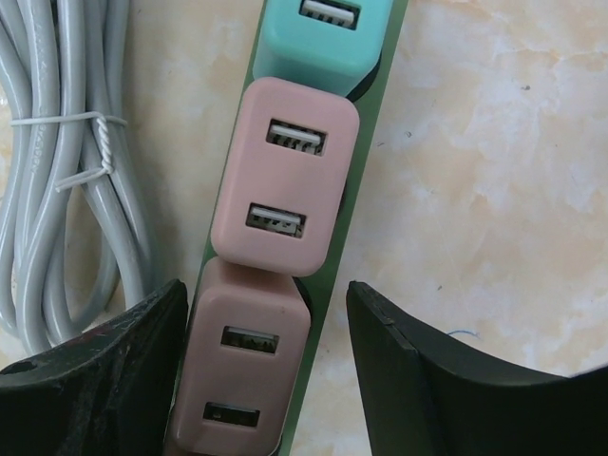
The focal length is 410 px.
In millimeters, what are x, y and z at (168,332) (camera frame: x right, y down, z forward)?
(-37, 28, 109)

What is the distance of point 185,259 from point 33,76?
7.9 cm

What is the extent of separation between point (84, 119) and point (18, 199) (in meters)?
0.033

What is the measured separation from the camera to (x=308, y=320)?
90 mm

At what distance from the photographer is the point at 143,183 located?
155 mm

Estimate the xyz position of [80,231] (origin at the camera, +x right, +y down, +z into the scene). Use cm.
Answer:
(-8.6, 0.1, 15.2)

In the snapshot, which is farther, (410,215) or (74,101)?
(410,215)

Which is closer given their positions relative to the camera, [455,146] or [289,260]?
[289,260]

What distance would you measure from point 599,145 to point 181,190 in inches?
7.07

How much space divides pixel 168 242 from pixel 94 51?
71 mm

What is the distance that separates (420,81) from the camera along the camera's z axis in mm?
168

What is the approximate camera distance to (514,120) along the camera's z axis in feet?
0.580

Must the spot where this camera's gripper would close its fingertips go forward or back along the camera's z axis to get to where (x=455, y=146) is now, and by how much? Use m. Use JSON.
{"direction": "forward", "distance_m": 0.025}

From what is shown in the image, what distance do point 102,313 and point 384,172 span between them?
0.127 m

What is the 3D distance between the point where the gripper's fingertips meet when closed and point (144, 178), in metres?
0.064

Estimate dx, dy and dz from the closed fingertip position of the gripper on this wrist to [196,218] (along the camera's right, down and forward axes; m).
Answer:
(-0.030, -0.025, 0.011)

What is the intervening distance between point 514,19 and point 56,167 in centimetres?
18.2

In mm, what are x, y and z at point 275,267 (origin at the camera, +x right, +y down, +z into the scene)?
(-6, 8, 88)

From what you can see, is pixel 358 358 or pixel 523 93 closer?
pixel 358 358

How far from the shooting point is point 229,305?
0.281 ft

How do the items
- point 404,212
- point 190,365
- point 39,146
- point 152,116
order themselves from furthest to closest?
point 404,212, point 152,116, point 39,146, point 190,365

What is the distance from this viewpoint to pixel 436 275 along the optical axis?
17.8 centimetres

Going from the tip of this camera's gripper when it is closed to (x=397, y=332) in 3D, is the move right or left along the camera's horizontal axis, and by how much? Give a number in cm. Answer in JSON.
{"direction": "right", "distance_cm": 3.2}

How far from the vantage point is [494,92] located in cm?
17.4

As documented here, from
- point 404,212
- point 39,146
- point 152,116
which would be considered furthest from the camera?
point 404,212

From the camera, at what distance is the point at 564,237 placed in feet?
0.612

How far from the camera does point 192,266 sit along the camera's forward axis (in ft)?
0.528
